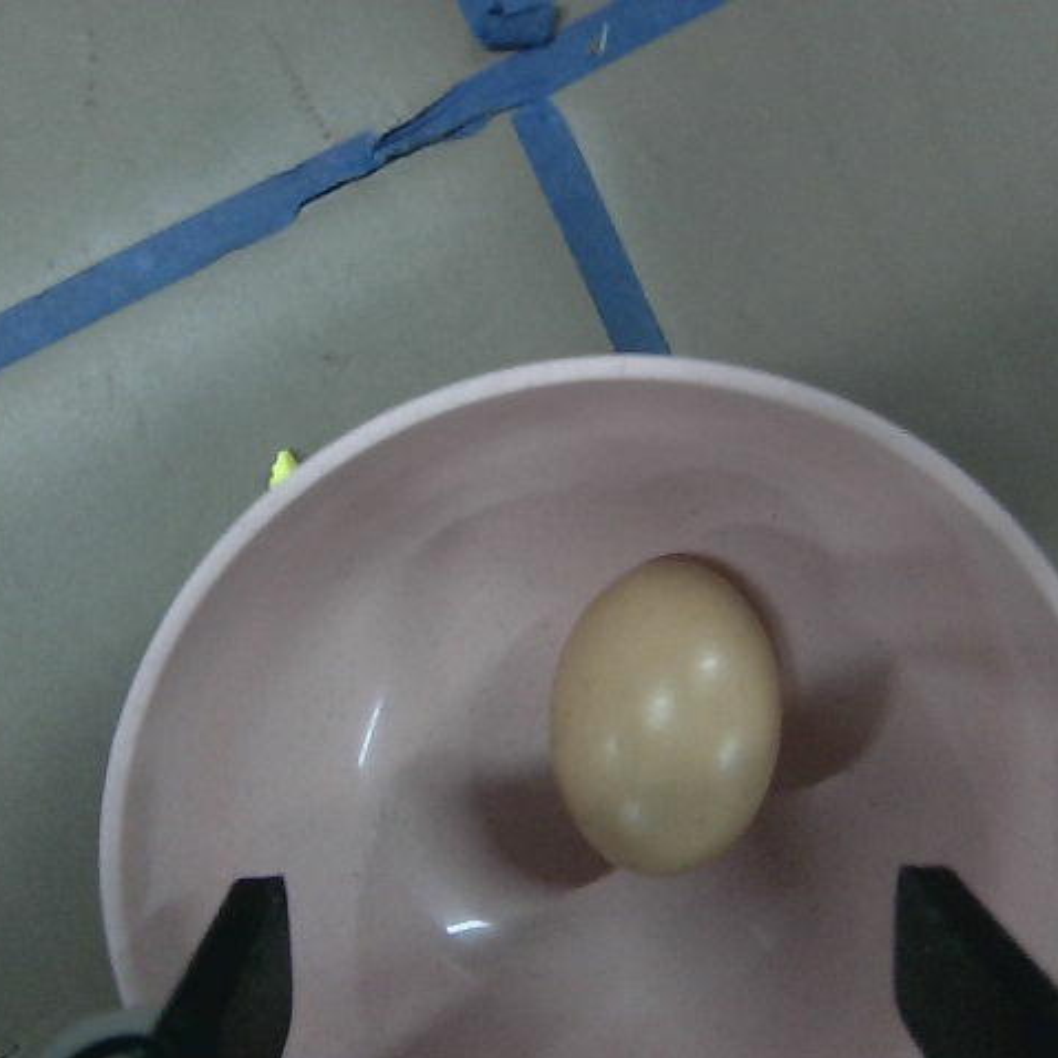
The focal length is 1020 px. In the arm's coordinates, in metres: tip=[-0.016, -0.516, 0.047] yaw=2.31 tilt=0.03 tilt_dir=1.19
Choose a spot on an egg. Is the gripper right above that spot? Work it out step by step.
Egg: pixel (667, 713)
Going straight down, the gripper lands at: (573, 838)
Gap right in the picture ≈ 0.016 m
Gap up in the picture ≈ 0.025 m
Picture right, in the arm's axes = (cos(yaw), sin(yaw)) = (cos(2.31), sin(2.31)) = (-0.674, 0.739)
Picture up, in the arm's axes = (-sin(yaw), cos(yaw)) = (-0.739, -0.674)
Move = gap right · picture right + gap up · picture up = 0.016 · (-0.674, 0.739) + 0.025 · (-0.739, -0.674) = (-0.029, -0.005) m
Goal = tip + move = (-0.016, -0.516) + (-0.029, -0.005) = (-0.045, -0.521) m
Distance to move = √((-0.029)² + (-0.005)²) = 0.029 m
Lined up (within 0.02 m)? 0.029 ≥ 0.02, so no
